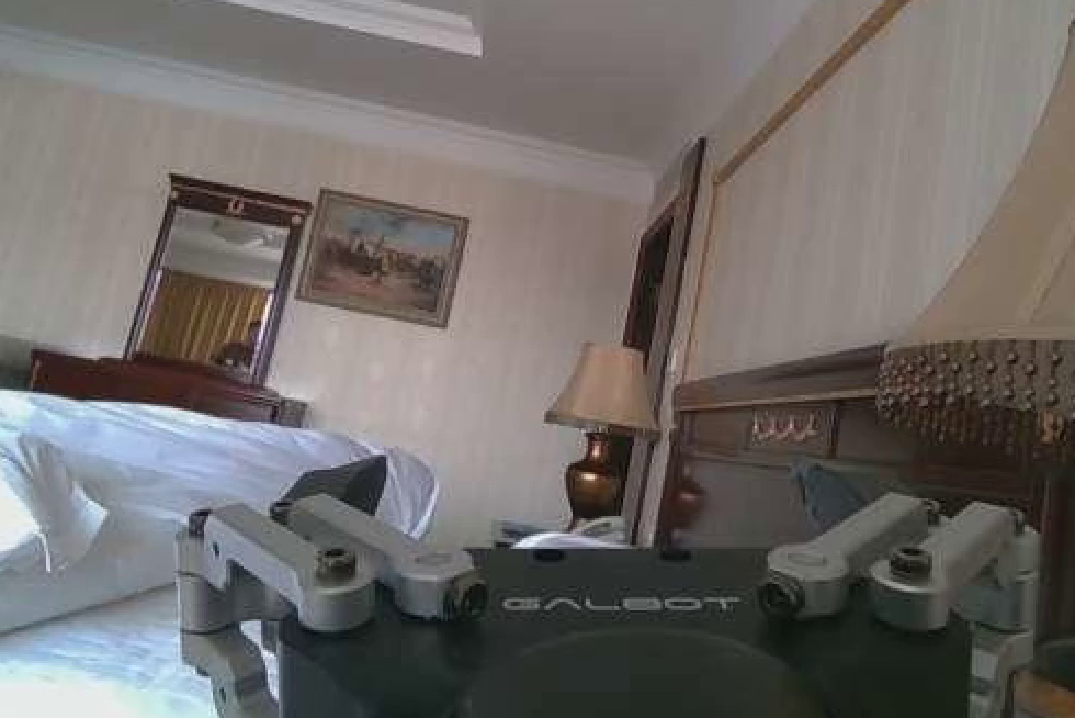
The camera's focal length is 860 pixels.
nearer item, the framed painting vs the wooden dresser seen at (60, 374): The wooden dresser
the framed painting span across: 2.5 ft
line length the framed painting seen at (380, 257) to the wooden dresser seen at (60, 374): 5.0 ft
